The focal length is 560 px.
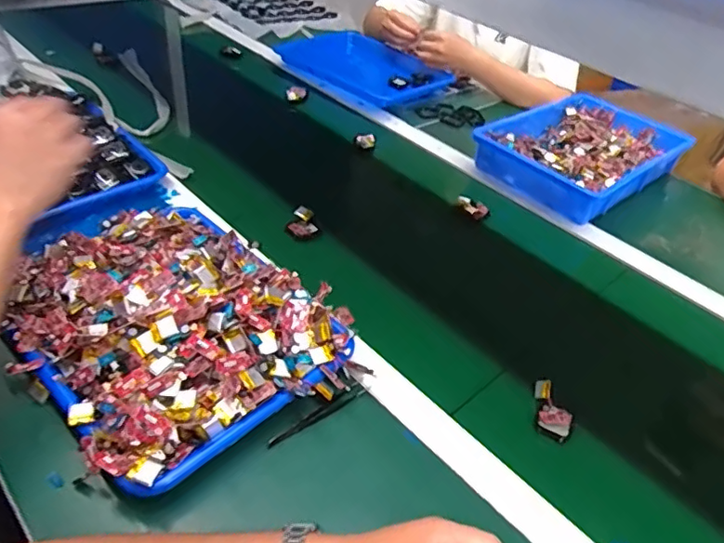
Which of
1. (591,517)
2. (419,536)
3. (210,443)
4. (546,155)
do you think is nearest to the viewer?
(419,536)

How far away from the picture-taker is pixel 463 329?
939mm

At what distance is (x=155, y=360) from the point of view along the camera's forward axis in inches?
19.69

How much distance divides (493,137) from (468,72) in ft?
0.958

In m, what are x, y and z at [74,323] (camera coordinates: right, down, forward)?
(-0.260, 0.047, 0.529)

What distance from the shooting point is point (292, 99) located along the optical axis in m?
1.054

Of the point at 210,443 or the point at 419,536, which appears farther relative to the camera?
the point at 210,443

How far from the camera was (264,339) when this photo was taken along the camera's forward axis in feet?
1.761

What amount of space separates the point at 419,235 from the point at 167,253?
1.257 metres

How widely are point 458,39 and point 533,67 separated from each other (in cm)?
17.1

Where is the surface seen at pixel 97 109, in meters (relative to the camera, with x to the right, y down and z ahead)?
(-0.408, -0.251, 0.896)

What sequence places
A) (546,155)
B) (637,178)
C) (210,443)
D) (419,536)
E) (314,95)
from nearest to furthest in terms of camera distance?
(419,536), (210,443), (637,178), (546,155), (314,95)

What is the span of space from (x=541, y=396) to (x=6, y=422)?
52.4 centimetres

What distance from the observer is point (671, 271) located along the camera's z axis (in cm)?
78.4

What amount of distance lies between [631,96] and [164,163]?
2177mm

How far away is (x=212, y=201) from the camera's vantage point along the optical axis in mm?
843

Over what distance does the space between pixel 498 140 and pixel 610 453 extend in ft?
1.764

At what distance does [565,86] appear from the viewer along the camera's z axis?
1137mm

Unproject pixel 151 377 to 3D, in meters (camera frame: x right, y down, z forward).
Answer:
(-0.180, 0.091, 0.495)

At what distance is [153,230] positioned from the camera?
64.2 centimetres

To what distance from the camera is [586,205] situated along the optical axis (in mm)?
803

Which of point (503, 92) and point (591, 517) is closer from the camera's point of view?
point (591, 517)
